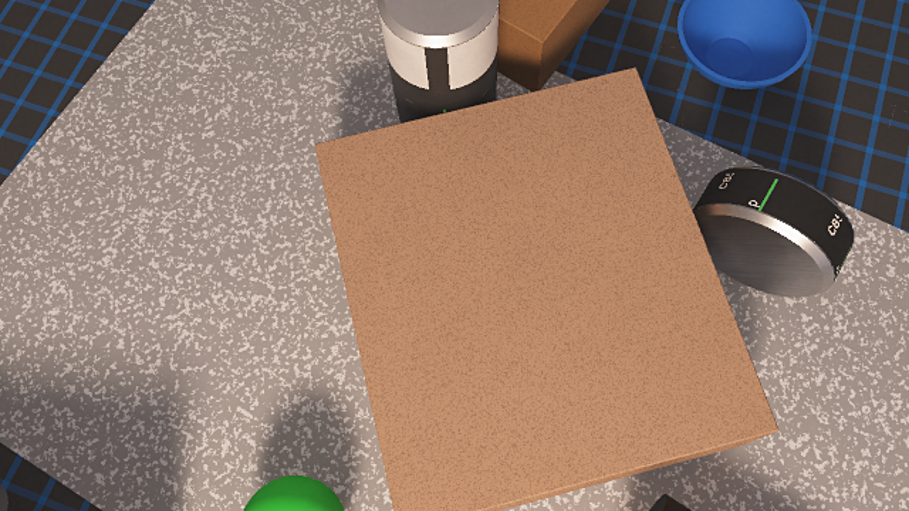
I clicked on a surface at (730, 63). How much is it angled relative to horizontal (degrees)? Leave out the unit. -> 0
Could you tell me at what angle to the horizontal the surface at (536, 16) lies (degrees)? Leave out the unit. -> 0
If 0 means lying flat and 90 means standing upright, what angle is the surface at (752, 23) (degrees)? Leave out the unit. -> 45
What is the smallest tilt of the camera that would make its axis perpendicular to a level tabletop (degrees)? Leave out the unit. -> 20
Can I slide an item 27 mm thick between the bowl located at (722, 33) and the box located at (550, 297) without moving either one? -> yep
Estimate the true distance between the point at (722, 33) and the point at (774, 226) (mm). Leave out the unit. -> 193
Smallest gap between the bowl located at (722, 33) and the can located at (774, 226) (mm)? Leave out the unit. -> 72
